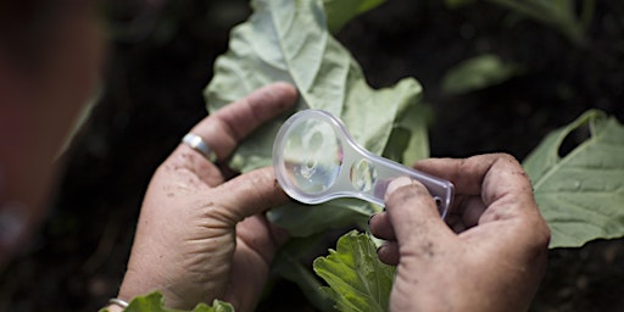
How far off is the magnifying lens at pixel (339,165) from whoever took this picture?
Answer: 73.2 centimetres.
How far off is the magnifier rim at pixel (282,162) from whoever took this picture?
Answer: 74.9 centimetres.
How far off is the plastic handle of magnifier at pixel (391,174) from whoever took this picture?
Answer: 70.4 centimetres.
